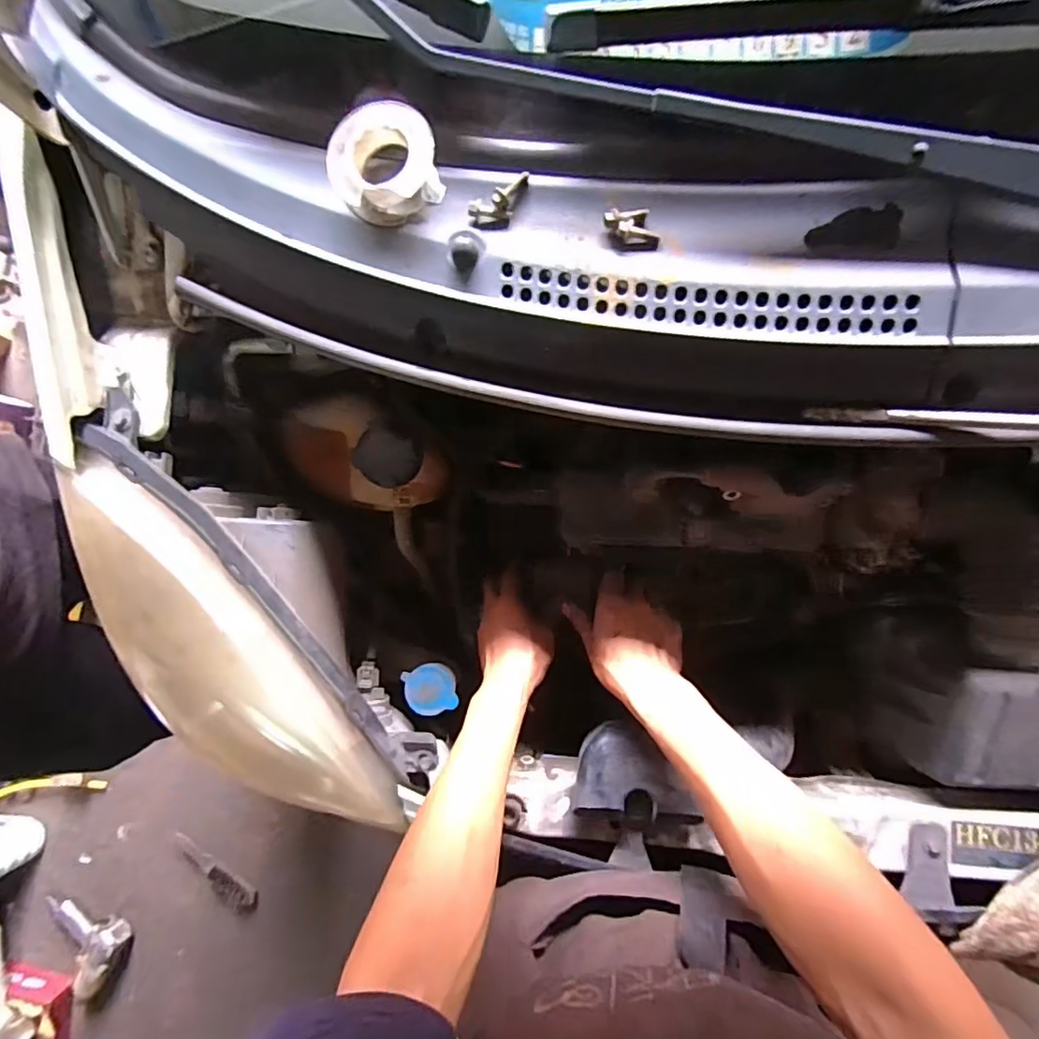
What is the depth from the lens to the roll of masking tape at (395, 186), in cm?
35.5
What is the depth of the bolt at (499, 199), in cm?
35.3
